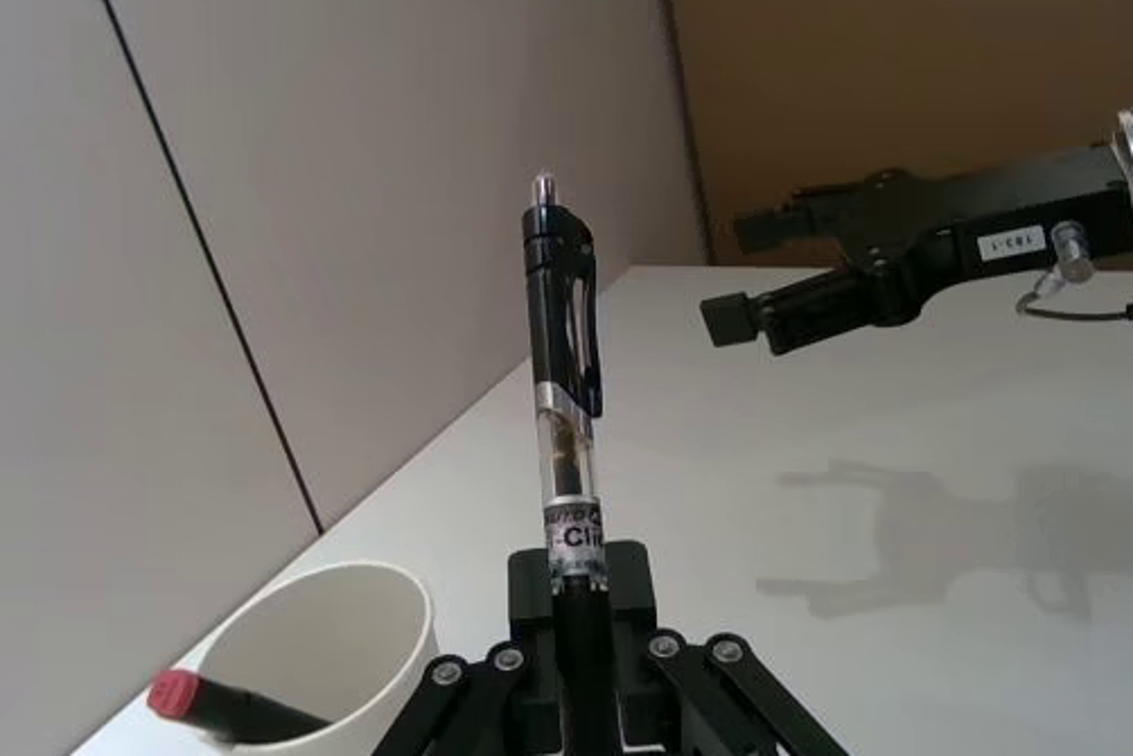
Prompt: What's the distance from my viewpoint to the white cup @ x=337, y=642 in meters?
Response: 0.334 meters

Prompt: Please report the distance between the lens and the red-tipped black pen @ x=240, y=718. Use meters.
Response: 0.256 meters

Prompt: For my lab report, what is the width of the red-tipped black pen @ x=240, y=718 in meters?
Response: 0.015 meters

